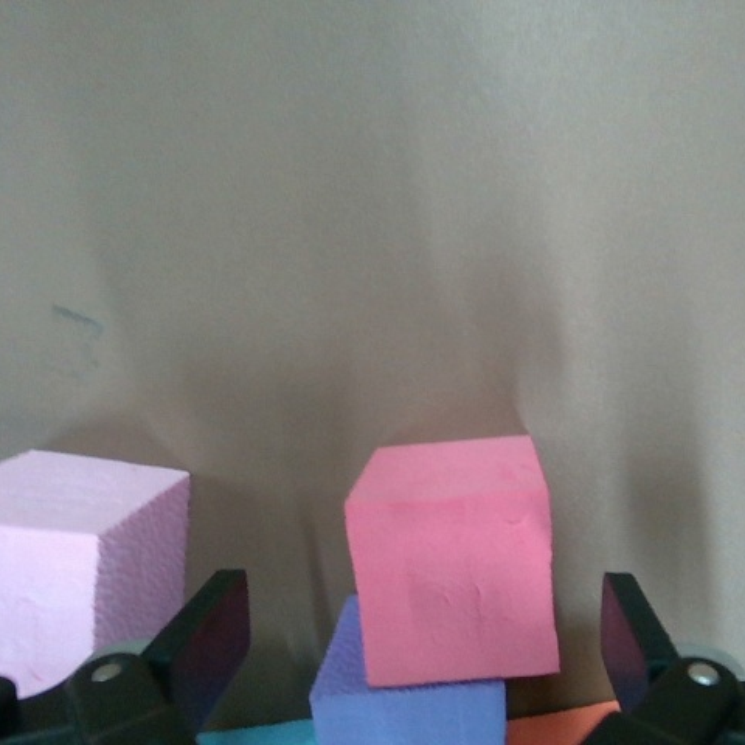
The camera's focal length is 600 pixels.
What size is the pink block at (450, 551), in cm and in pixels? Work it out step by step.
Actual span ≈ 7.8 cm
Edges: (442, 443), (460, 680)
Span in pixels = √((460 - 442)² + (680 - 443)²) = 238 px
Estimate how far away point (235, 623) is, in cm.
14.3
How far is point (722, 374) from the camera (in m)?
0.223
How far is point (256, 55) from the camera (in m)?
0.207
